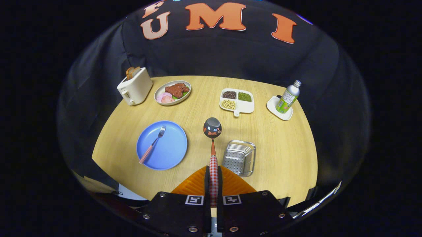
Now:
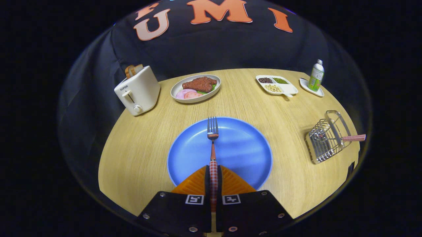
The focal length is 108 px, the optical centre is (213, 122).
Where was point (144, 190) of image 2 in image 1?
[123, 153]
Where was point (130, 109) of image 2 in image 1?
[126, 101]
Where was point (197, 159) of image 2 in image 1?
[151, 142]
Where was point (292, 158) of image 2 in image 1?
[202, 160]
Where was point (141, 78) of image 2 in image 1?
[136, 81]
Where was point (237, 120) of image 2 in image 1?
[177, 125]
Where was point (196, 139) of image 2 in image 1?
[153, 133]
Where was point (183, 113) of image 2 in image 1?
[157, 111]
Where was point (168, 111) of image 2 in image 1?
[150, 107]
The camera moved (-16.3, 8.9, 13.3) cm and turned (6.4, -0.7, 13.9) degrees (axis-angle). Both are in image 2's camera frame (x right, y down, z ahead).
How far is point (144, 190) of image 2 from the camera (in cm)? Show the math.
Match in image 1: (123, 153)
Lens distortion: too large to triangulate
Depth ≈ 15.9 cm
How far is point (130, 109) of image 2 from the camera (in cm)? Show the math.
Match in image 1: (126, 101)
Lens distortion: too large to triangulate
Depth ≈ 31.6 cm
